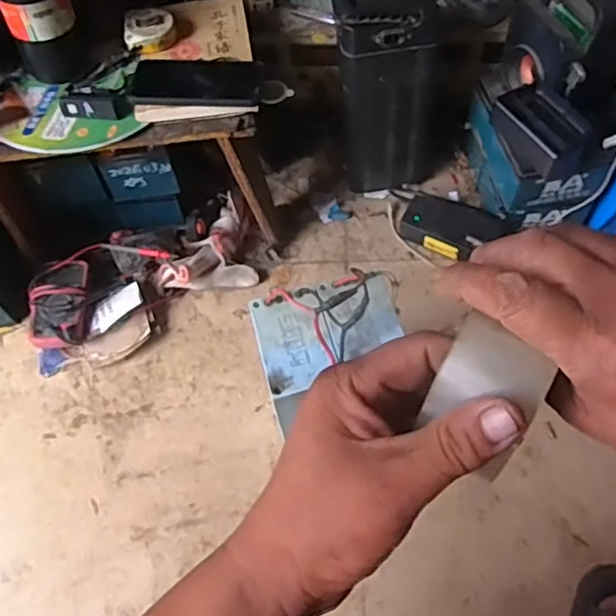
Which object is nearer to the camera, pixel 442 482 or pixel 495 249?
pixel 442 482

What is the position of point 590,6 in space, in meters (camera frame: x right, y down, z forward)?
(0.364, -0.387, 0.751)

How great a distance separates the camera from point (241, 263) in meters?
1.012

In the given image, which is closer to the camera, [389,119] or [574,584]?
[574,584]

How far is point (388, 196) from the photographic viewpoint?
1062 mm

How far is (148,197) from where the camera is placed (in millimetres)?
973

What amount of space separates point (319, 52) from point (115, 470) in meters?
0.671

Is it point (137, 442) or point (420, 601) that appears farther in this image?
point (137, 442)

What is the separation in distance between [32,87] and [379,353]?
28.44 inches

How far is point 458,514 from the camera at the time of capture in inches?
33.08

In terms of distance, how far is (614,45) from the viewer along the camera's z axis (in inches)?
31.02

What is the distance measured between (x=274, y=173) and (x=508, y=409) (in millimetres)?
906

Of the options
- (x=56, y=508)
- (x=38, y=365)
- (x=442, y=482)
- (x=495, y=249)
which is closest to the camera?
(x=442, y=482)

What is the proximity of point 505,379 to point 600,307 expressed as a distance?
0.168ft

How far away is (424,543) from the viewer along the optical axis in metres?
0.829

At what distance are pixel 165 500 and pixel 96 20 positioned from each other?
0.643 meters

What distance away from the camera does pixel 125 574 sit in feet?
2.740

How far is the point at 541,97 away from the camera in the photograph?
815mm

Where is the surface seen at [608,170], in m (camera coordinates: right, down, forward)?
(0.436, -0.200, 0.877)

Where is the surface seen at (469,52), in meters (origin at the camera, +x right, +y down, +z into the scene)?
(0.258, -0.408, 0.948)

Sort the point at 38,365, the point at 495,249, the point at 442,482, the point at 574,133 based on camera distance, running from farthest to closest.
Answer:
the point at 38,365 → the point at 574,133 → the point at 495,249 → the point at 442,482

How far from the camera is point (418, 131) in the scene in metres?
0.945

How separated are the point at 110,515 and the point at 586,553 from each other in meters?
0.593
